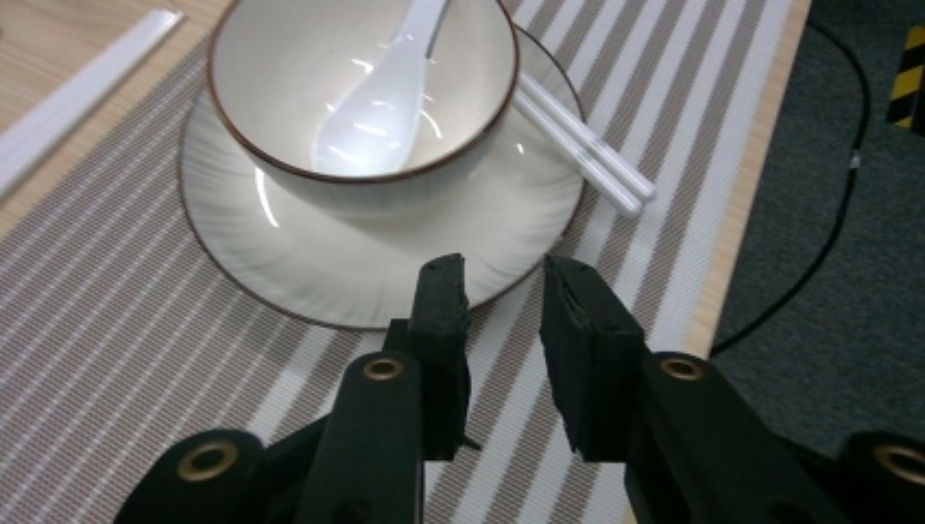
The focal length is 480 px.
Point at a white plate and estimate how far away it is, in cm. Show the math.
Position in the image: (328, 267)
Endpoints: (183, 205), (566, 226)
Size in the image = √((566 − 183)² + (226 − 205)²) = 384 px
True size ≈ 15.8 cm
Distance from the camera = focal length × true size / size in the image = 480 × 15.8 / 384 = 19.8 cm
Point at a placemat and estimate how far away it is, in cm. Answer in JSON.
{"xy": [149, 356], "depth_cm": 20.0}
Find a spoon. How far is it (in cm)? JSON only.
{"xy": [365, 143], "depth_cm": 20.3}
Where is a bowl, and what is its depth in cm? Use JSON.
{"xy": [297, 49], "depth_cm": 21.0}
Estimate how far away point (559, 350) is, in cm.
8.9
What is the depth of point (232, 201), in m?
0.21
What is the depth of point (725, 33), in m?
0.29
